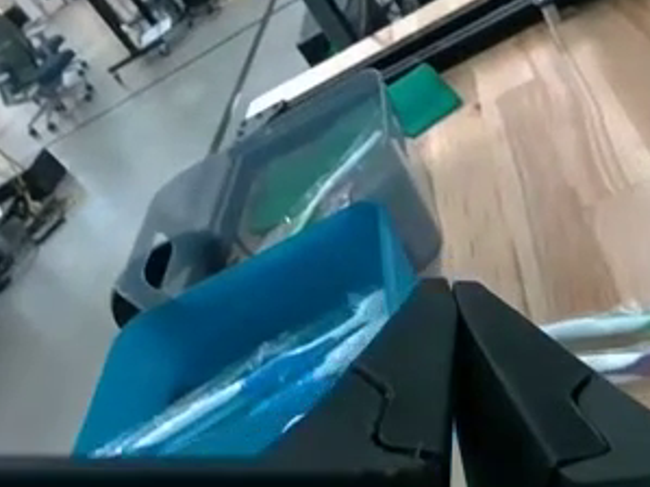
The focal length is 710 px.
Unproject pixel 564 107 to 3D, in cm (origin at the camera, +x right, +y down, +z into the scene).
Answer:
(16.7, -9.5, 47.6)

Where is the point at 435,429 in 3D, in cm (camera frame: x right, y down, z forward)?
(1.0, 1.7, 6.5)

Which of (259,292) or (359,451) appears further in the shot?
(259,292)

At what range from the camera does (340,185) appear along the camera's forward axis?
1.567 ft

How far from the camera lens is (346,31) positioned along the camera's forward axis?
1.75 meters

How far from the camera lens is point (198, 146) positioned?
360.8cm

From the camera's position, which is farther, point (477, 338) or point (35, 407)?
point (35, 407)

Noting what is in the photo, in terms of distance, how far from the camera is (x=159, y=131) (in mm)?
4264

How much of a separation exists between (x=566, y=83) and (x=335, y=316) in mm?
249

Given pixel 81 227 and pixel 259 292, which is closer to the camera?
pixel 259 292

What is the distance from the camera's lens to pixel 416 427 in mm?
65

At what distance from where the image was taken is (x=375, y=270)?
0.41m

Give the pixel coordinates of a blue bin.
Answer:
(264, 331)

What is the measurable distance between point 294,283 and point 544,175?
0.558ft

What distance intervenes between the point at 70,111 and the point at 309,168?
16.885ft

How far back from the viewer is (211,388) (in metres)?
0.38

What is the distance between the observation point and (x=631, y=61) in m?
0.47

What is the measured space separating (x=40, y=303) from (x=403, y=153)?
3.16 meters
